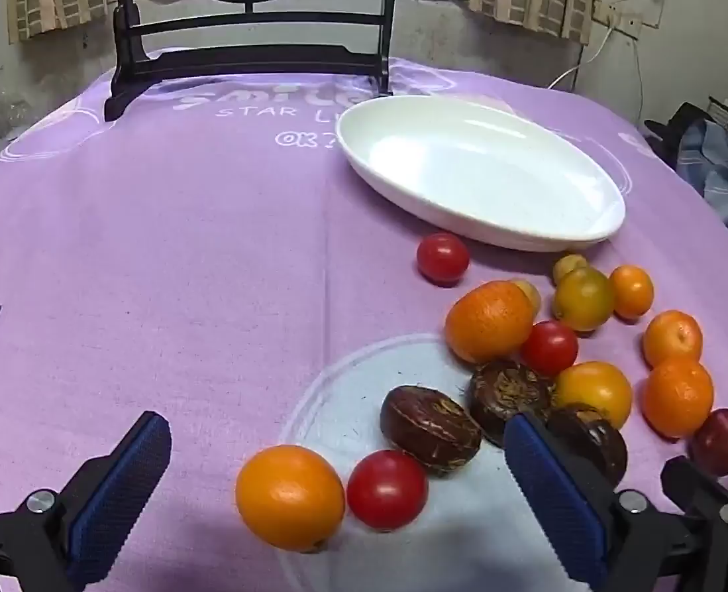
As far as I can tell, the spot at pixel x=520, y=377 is 0.175 m from the camera.
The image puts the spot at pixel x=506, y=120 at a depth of 0.399 m.
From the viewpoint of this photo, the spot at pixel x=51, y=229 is 0.238 m away.
